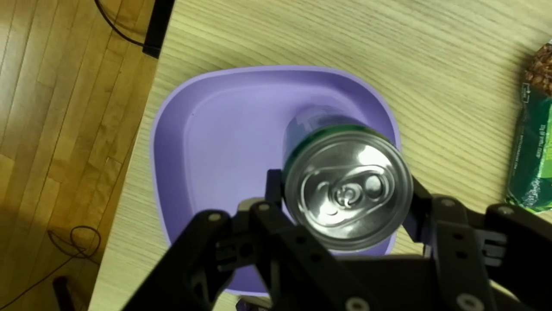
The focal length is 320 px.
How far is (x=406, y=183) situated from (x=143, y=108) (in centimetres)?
103.5

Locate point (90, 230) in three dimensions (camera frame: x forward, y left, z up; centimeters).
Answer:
(117.7, 69.8, -27.9)

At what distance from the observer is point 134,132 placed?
1056 millimetres

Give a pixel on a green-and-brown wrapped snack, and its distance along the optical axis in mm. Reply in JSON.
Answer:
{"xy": [537, 140], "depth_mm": 222}

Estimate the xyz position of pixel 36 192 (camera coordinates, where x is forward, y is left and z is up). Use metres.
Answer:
(1.141, 0.869, -0.134)

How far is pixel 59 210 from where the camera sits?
1.157m

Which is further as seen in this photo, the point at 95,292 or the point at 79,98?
the point at 79,98

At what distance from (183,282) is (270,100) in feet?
0.570

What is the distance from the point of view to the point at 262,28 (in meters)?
0.232

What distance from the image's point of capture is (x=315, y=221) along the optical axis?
135 mm

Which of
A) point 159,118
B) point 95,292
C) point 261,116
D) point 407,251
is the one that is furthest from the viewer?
point 95,292

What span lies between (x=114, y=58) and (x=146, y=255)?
0.890 m

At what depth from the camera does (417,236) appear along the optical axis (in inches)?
5.34

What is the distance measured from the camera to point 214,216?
11.6cm

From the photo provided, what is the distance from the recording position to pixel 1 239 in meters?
1.212

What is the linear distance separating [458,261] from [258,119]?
18.5cm

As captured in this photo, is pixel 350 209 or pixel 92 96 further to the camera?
pixel 92 96

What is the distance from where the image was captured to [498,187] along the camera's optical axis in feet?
0.831
